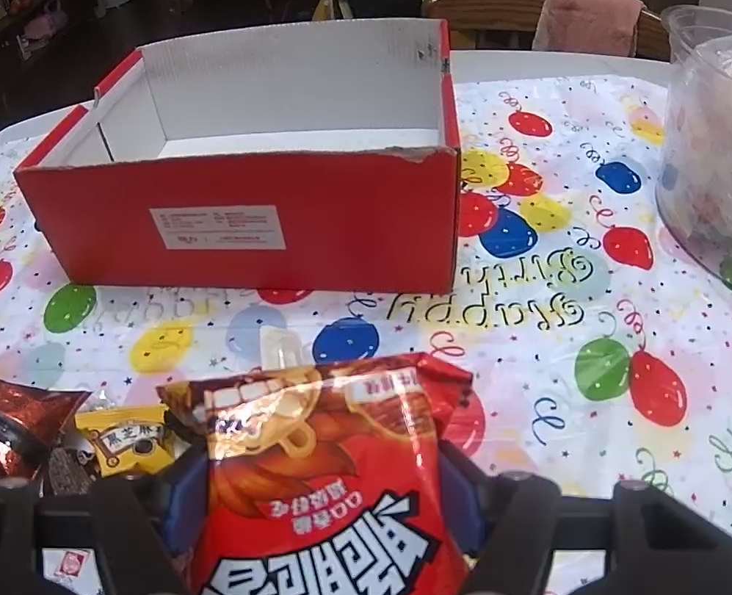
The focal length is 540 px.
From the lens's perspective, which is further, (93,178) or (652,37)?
(652,37)

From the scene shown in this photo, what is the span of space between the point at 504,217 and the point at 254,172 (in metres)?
0.191

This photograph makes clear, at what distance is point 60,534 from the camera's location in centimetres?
7.5

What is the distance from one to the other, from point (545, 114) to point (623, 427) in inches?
13.26

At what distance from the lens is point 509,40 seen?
804 millimetres

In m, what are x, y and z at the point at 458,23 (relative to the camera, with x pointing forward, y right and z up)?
(0.776, 0.150, 0.430)

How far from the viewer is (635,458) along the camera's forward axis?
249 millimetres

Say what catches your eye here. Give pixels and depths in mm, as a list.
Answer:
- yellow sesame-snack packet [130, 444]: 247 mm
- red snack bag [332, 482]: 127 mm

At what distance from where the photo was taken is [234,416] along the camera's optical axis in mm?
136

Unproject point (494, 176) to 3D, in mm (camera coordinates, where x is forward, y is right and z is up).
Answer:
(423, 103, 97)

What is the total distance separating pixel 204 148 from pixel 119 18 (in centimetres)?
399.3

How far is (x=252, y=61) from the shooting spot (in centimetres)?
44.7

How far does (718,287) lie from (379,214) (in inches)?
9.48

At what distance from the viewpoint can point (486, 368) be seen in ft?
0.974

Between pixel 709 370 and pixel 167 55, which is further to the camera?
pixel 167 55

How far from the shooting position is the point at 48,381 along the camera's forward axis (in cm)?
31.2

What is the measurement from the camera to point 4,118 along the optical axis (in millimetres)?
2452

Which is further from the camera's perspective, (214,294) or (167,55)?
(167,55)
